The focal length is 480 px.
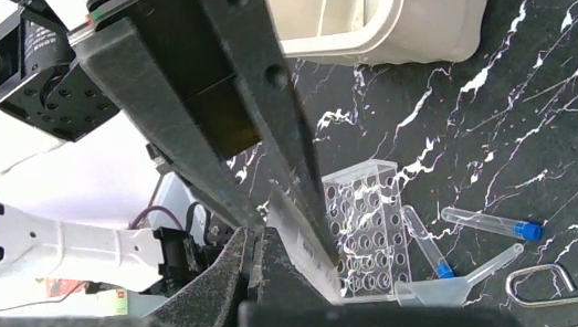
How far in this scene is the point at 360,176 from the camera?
485mm

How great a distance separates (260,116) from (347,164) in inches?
14.12

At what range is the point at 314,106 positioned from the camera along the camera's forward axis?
0.589 meters

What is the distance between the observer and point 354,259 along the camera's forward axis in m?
0.509

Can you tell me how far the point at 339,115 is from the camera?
554mm

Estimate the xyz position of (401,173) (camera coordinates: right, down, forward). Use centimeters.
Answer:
(11.1, 1.1, 47.4)

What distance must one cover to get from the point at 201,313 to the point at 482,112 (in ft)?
1.268

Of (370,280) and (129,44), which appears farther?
(370,280)

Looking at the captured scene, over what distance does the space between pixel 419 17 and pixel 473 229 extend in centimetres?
18.3

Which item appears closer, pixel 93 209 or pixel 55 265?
pixel 55 265

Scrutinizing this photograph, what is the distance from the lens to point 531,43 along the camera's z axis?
38.6 cm

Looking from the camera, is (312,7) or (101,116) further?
(312,7)

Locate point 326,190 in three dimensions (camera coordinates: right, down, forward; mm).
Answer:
(43, 31, 553)

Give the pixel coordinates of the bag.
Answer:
(305, 240)

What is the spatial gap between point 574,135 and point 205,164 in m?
0.294

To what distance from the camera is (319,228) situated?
0.194 meters

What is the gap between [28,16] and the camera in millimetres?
241

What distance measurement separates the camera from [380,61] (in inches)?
17.98
